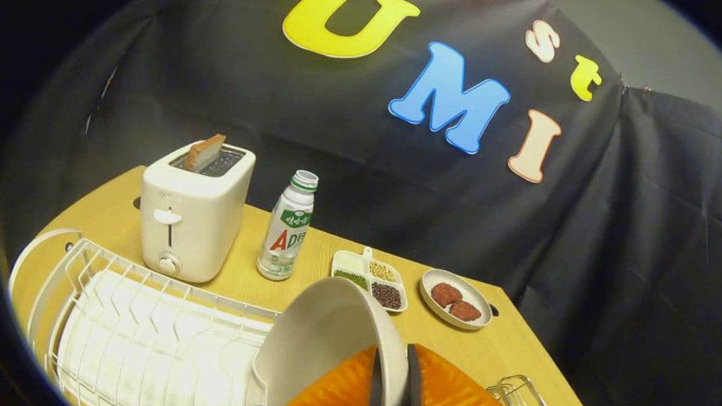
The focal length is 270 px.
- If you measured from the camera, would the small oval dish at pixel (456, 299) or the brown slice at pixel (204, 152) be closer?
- The brown slice.
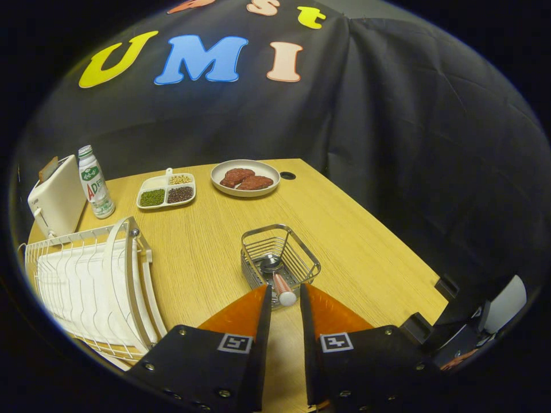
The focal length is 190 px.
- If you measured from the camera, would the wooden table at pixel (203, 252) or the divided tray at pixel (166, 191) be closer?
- The wooden table.
